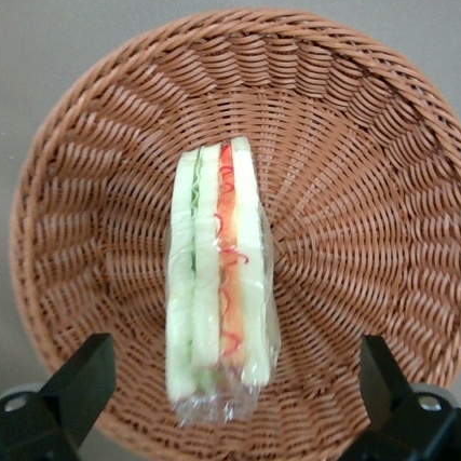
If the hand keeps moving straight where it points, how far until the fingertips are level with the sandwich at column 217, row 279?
Approx. 43 millimeters.

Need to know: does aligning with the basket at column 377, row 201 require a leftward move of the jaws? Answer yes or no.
no

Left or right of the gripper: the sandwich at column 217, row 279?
For the sandwich at column 217, row 279, it's left.

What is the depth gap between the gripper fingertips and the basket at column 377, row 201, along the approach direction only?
The basket at column 377, row 201: 134 millimeters.

